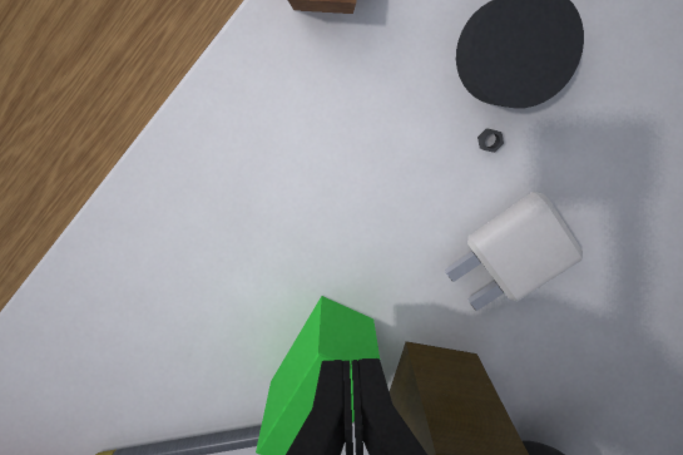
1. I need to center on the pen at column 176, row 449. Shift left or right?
left
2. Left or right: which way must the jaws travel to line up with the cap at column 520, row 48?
right
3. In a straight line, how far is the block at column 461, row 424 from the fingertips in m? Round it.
about 0.06 metres
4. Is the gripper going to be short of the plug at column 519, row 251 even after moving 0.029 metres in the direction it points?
yes
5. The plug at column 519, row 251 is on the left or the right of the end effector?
right
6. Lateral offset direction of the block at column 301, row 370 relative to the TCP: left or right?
left
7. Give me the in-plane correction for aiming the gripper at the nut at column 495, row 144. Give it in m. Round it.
right: 0.07 metres and up: 0.08 metres
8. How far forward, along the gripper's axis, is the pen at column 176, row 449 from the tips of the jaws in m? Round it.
about 0.06 metres
